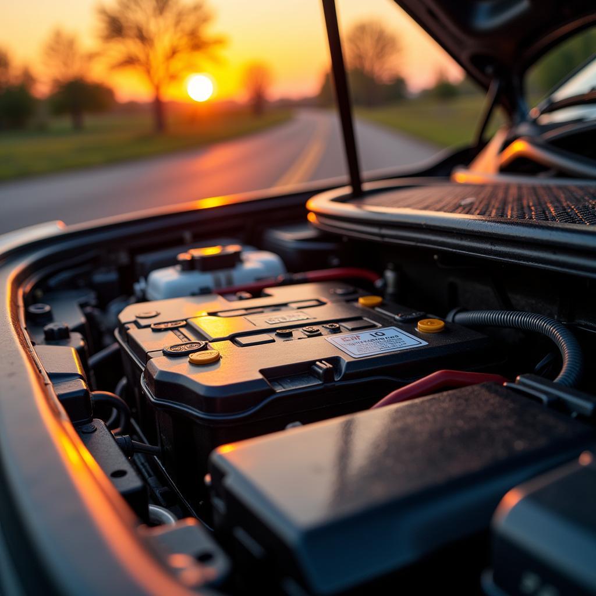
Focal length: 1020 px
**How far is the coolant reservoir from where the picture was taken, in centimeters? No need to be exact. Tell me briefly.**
Close to 103 cm.

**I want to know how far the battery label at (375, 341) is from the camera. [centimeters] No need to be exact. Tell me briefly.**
79 cm.

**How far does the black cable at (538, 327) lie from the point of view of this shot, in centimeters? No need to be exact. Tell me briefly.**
Roughly 76 cm.

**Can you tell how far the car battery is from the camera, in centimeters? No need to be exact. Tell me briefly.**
Roughly 75 cm.

